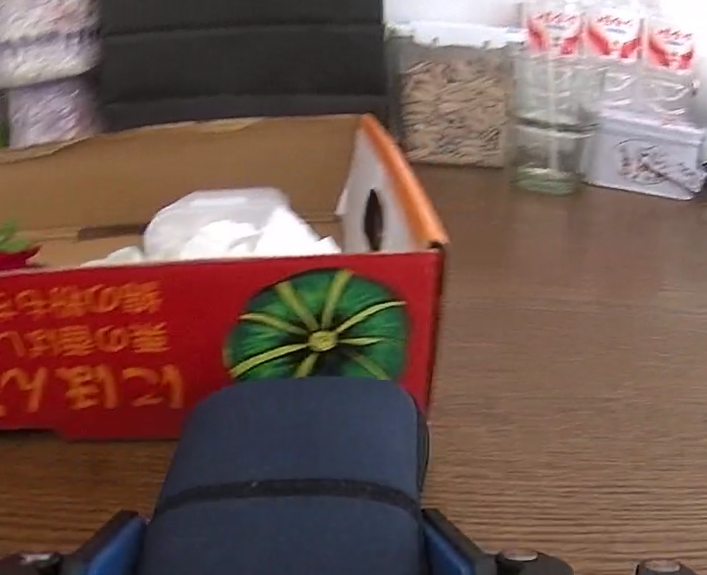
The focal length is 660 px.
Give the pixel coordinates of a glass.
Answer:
(547, 154)

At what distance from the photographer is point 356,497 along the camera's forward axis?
12.4 centimetres

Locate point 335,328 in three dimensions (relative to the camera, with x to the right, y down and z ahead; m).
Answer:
(-0.006, 0.013, 0.206)

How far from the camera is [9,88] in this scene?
0.569 meters

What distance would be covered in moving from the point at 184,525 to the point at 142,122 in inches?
20.43

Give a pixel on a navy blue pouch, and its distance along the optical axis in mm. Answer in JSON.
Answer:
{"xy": [292, 525], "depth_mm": 116}

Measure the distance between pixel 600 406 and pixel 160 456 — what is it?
0.171m

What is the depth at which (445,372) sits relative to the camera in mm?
272

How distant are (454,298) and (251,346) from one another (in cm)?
15.4

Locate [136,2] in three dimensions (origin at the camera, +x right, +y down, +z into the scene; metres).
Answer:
(-0.186, -0.262, 0.529)

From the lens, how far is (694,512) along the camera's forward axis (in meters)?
0.194

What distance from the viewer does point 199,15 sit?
53.3cm

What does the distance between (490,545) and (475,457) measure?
0.136 feet

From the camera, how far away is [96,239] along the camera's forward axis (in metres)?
0.410

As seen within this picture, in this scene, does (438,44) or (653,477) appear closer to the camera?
(653,477)

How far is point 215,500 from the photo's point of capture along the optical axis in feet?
0.399

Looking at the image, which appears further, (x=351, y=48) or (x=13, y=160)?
(x=351, y=48)

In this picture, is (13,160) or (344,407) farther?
(13,160)

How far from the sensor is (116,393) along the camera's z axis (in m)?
0.211

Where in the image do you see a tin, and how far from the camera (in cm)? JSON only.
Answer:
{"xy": [643, 159], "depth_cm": 52.4}
